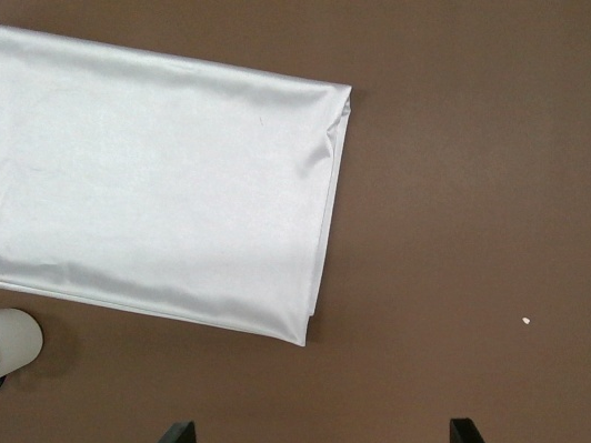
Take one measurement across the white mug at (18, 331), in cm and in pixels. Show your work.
Real span ~ 8.2 cm
Edges: (18, 310), (18, 368)
Apparent span = 368 - 310 = 58 px
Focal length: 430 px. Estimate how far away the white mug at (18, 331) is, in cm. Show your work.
Distance from the camera = focal length * real span / apparent span = 430 * 8.2 / 58 = 60.8 cm
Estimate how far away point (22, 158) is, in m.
0.586
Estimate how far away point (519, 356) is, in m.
0.599
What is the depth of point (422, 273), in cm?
58.9
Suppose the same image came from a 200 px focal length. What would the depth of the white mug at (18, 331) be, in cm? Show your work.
Distance from the camera = focal length * real span / apparent span = 200 * 8.2 / 58 = 28.3 cm
